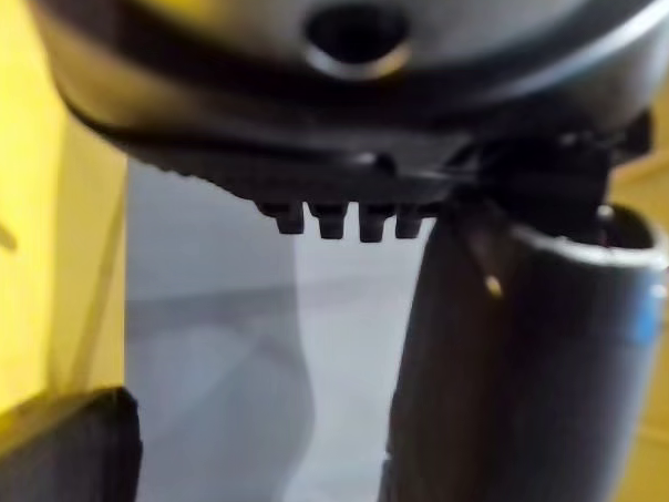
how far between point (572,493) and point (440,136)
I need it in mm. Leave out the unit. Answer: 57
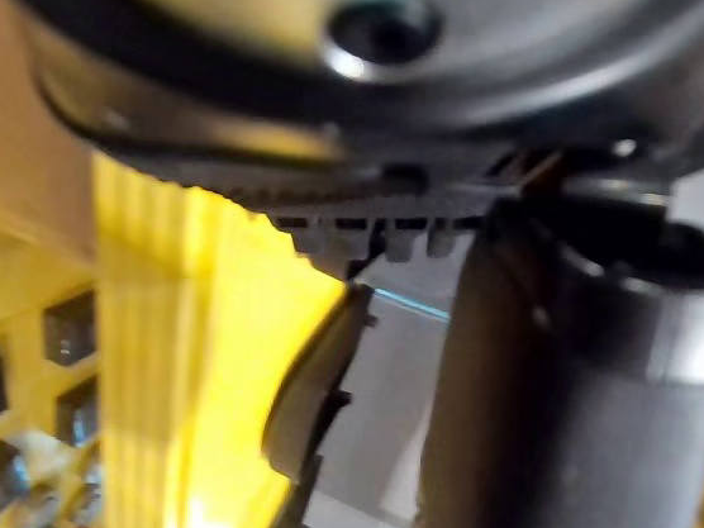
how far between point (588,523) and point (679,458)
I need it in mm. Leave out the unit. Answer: 13
